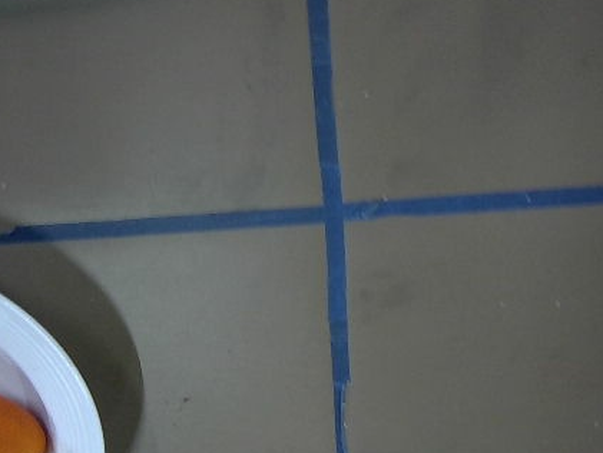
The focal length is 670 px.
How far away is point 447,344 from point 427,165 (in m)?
0.103

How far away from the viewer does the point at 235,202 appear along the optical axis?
1.153 feet

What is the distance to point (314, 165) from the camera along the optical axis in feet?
1.130

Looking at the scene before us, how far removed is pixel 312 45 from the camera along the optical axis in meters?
0.326

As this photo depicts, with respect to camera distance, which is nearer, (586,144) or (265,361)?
(586,144)

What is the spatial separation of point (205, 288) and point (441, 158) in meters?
0.144

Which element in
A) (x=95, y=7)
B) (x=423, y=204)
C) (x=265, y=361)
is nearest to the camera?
(x=95, y=7)

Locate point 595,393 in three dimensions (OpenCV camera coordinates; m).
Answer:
(0.165, 0.094, 0.383)

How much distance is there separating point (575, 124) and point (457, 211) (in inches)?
2.74

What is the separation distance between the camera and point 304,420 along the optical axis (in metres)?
0.392

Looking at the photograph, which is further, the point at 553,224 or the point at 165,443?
the point at 165,443

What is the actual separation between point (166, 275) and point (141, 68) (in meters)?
0.112

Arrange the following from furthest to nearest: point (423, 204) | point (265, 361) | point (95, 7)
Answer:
1. point (265, 361)
2. point (423, 204)
3. point (95, 7)

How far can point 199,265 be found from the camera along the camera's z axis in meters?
0.363

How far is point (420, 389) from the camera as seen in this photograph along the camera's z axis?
38.4 centimetres

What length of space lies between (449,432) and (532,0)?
0.781ft

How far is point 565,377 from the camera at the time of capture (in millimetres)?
380

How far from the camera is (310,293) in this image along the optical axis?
1.203 feet

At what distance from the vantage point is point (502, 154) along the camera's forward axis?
34.1 centimetres

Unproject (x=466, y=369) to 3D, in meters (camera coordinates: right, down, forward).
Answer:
(0.093, 0.080, 0.379)

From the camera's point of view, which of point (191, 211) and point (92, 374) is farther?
point (92, 374)

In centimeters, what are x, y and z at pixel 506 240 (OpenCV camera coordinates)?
(10.7, 0.7, 35.5)

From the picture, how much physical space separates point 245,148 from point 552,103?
0.152 metres
